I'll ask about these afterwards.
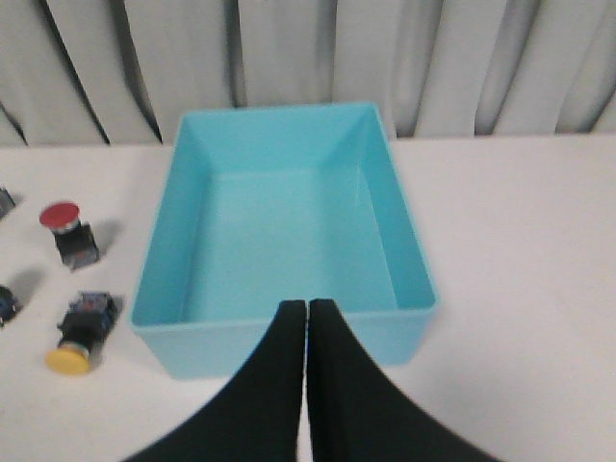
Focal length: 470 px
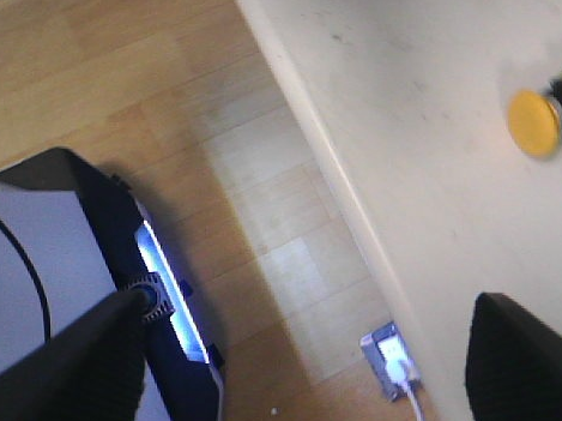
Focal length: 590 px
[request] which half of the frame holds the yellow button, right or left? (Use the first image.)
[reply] left
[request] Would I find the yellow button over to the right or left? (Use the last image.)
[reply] right
